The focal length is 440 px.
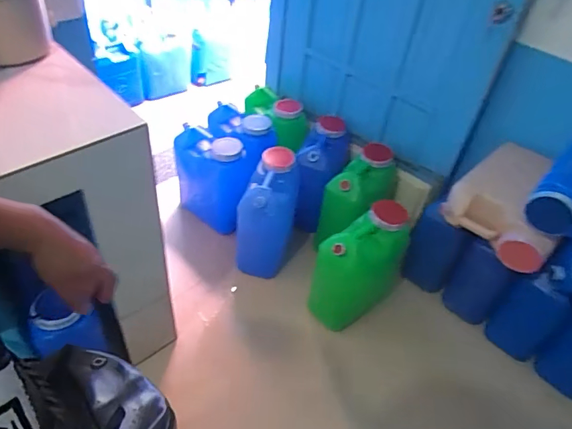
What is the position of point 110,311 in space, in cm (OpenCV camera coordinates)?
(-44.4, 24.5, 110.3)

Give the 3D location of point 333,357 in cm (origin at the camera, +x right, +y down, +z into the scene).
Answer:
(16.2, 49.2, 152.8)

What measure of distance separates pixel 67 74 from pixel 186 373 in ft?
3.349

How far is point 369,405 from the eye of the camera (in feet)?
4.775

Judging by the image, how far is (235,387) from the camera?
1495mm

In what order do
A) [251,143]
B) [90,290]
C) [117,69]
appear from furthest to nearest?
[117,69]
[251,143]
[90,290]

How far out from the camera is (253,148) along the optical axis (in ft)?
5.529

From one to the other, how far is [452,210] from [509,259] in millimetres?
208

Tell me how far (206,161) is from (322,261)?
61.2 cm

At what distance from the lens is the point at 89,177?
1027 millimetres

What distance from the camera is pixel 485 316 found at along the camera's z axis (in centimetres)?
163.8

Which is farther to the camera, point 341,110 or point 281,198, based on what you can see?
point 341,110

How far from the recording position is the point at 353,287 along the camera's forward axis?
147.7cm

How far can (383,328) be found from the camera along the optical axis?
1580 mm

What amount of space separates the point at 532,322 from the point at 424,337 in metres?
0.343

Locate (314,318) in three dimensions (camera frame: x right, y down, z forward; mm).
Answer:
(99, 373, 1585)

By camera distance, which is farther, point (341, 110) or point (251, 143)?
point (341, 110)

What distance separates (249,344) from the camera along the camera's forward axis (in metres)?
1.560

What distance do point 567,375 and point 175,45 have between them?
7.939 ft

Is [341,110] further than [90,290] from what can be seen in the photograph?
Yes

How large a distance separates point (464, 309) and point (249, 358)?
32.47 inches

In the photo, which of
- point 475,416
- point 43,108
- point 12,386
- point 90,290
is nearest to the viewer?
point 12,386

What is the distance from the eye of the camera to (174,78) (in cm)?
261.0
